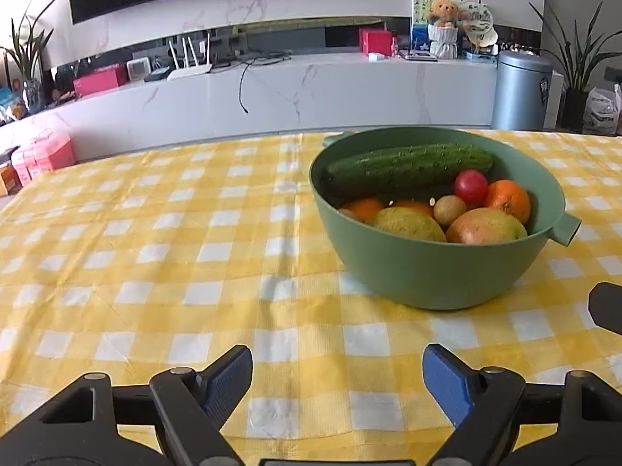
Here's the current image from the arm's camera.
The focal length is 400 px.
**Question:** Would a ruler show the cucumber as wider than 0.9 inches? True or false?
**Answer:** true

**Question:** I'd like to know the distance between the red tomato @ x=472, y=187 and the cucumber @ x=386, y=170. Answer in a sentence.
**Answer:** Going straight from the red tomato @ x=472, y=187 to the cucumber @ x=386, y=170 covers 2.8 inches.

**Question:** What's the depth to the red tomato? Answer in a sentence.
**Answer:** The estimated depth of the red tomato from the camera is 12.1 inches.

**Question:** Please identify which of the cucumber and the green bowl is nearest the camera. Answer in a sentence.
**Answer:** When the cucumber and the green bowl are compared by distance to the camera, the closer is the green bowl.

